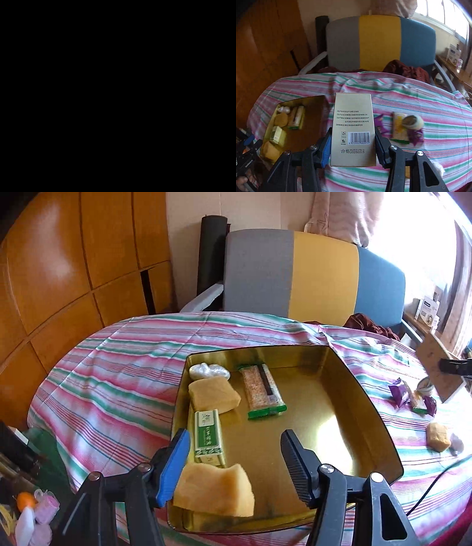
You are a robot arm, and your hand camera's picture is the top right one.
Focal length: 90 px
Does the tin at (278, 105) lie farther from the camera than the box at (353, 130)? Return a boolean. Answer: true
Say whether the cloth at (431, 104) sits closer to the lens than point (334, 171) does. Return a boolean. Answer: false
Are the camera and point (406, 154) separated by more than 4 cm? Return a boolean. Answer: true
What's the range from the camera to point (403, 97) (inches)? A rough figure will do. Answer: roughly 14 in
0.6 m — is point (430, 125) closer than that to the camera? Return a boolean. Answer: true
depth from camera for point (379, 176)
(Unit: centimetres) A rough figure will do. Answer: roughly 17 cm
